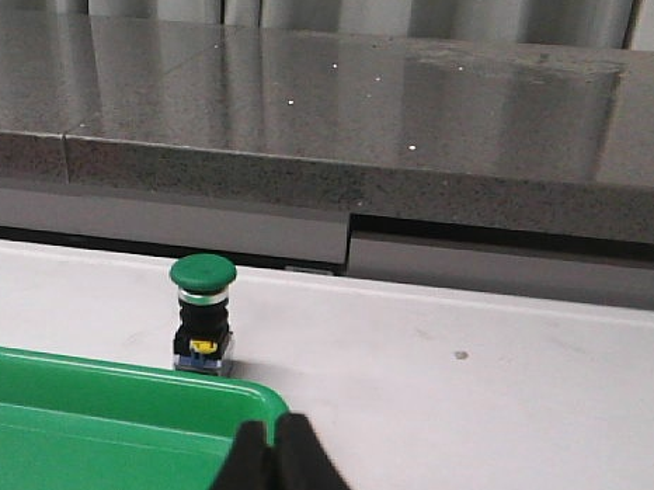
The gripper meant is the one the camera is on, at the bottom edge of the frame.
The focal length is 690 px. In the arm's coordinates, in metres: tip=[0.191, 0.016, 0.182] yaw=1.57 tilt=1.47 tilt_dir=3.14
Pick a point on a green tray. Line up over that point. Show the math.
Green tray: pixel (32, 479)
Where the gripper would land: below the image
Offset right in the image ≈ -0.115 m
Offset up in the image ≈ 0.178 m
Image right, in the arm's axes = (cos(yaw), sin(yaw)) = (cos(1.57), sin(1.57)) = (0.001, 1.000)
Image up, in the arm's axes = (-sin(yaw), cos(yaw)) = (-1.000, 0.001)
Move = offset right × image right + offset up × image up = -0.115 × (0.001, 1.000) + 0.178 × (-1.000, 0.001) = (-0.178, -0.115) m
Target = tip + move = (0.191, 0.016) + (-0.178, -0.115) = (0.013, -0.099) m
Distance to move = √((-0.178)² + (-0.115)²) = 0.212 m
Already lined up (within 0.02 m)? 0.212 ≥ 0.02, so no
